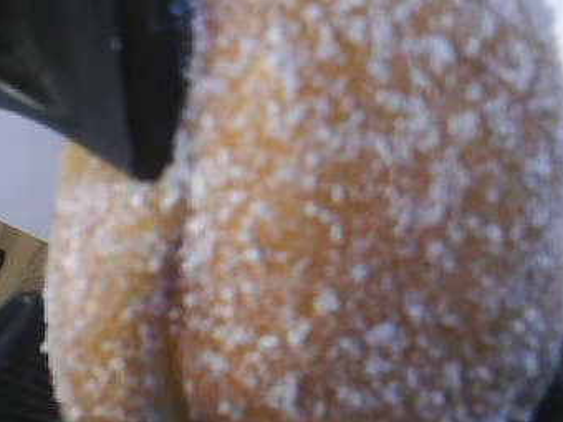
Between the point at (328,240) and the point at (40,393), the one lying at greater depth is the point at (40,393).
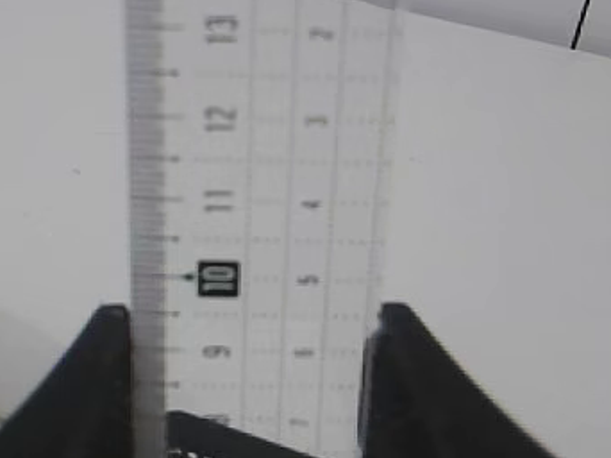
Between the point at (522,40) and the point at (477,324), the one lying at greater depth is the point at (522,40).
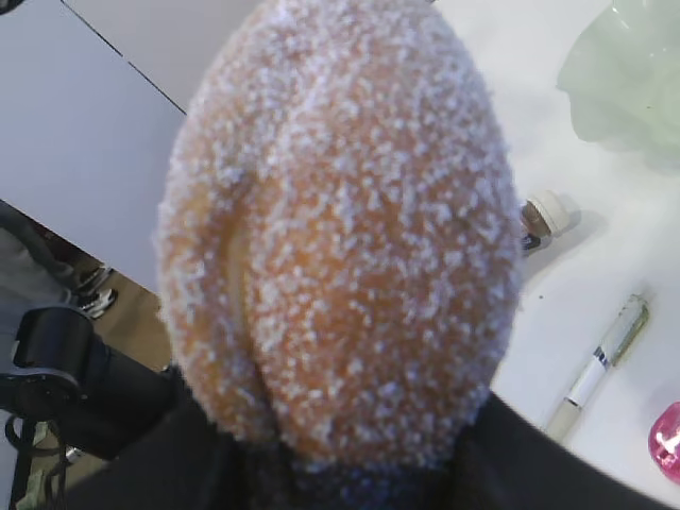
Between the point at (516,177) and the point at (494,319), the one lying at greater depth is the point at (516,177).
